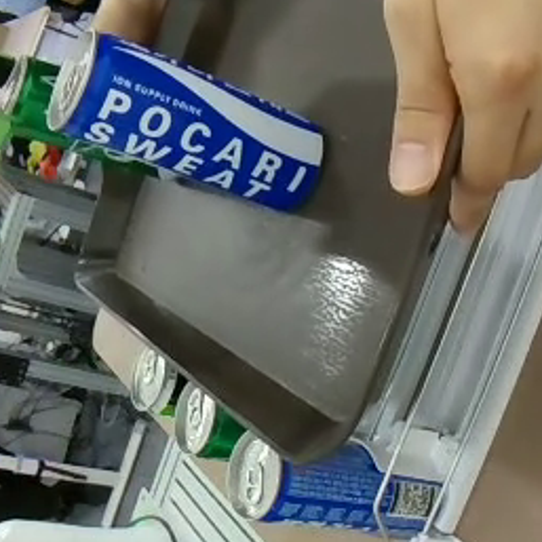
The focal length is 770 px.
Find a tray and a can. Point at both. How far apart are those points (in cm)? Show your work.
Tray: at (281, 311), depth ≈ 39.7 cm
Can: at (129, 100), depth ≈ 31.9 cm
Difference in the image plane ≈ 11.1 cm
Depth difference = 39.7 - 31.9 = 7.8 cm
Straight-line distance = √(difference in the image plane² + depth difference²) = √(11.1² + 7.8²) = 13.6 cm
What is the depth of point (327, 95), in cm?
39.1
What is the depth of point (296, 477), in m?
0.411
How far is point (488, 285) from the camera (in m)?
0.481
